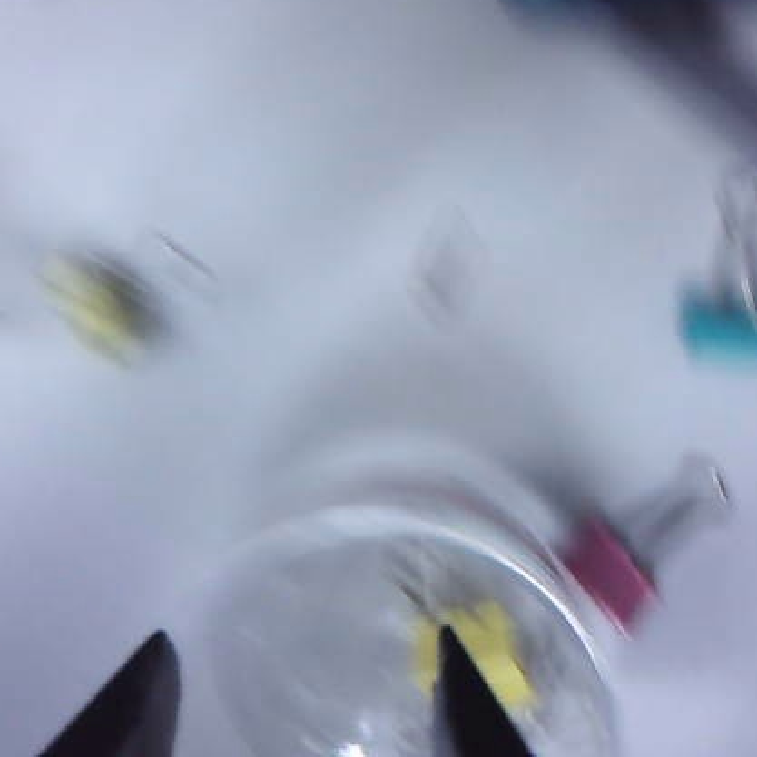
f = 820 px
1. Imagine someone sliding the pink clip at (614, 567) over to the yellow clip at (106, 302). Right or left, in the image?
Left.
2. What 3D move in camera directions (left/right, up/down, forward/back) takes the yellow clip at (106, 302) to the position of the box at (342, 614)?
6.8 centimetres right; 8.8 centimetres down; 0.6 centimetres back.
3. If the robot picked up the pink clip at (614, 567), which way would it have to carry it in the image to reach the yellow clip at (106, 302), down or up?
Up.
